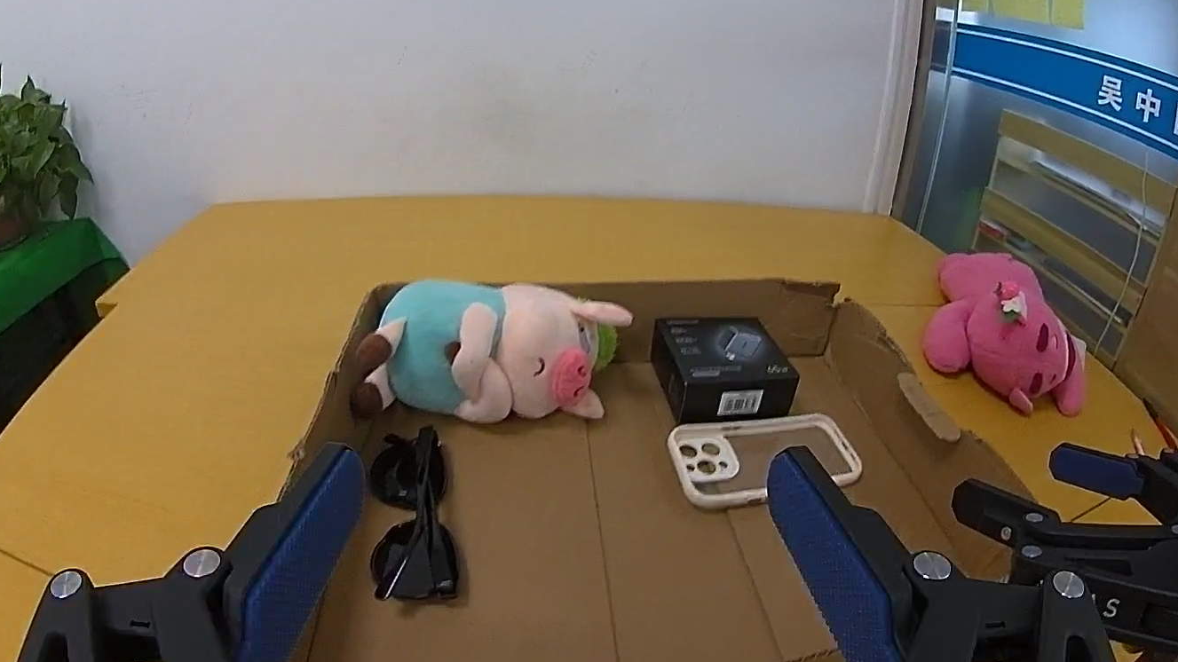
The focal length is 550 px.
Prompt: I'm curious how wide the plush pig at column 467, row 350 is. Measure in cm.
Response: 10 cm

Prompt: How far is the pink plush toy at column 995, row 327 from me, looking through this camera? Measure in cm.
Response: 44 cm

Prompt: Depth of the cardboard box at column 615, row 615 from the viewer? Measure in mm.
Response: 270 mm

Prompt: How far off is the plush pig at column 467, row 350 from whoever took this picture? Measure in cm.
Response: 37 cm

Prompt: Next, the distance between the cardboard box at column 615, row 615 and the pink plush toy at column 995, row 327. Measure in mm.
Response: 485 mm

